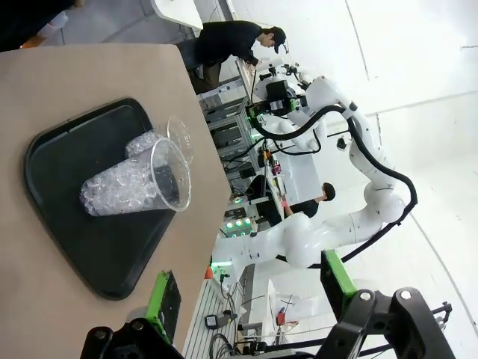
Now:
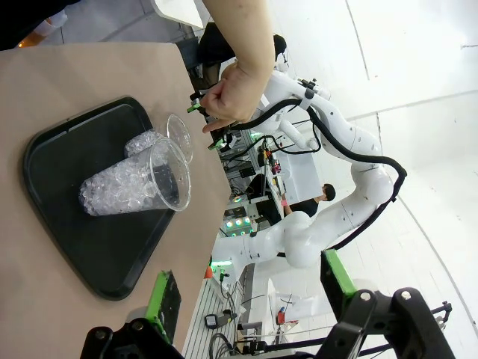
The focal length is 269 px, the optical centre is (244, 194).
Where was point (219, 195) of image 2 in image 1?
[219, 196]
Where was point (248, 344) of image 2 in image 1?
[248, 345]
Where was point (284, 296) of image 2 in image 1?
[285, 297]
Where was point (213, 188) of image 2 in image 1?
[213, 189]
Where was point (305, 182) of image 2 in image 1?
[305, 183]
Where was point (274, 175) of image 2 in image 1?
[274, 176]
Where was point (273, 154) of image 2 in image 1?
[273, 155]
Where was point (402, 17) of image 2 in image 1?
[402, 18]
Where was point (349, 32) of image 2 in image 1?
[349, 33]
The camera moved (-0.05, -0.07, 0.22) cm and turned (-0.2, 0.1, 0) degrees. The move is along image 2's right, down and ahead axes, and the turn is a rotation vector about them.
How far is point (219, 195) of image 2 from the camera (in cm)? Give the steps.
Match in image 1: (219, 196)
Lens distortion: small
Without the rotation = (219, 196) rotated by (0.2, -0.1, 0) degrees = (219, 195)
Shift in x = 219 - 219 = 0 px, too small to triangulate
Depth ≈ 91.4 cm
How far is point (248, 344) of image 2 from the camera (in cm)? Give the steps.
Match in image 1: (248, 345)
Lens distortion: too large to triangulate
Depth ≈ 114.4 cm
